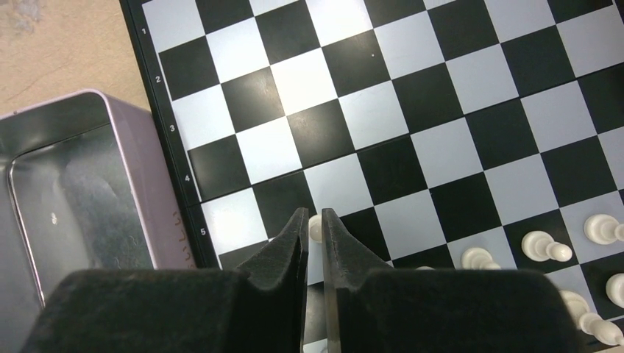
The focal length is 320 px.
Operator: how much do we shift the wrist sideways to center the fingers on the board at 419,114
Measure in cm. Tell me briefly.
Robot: 5.8cm to the right, roughly.
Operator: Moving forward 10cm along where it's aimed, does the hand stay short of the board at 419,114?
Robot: no
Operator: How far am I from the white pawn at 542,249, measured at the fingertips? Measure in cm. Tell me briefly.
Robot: It's 12.0cm.
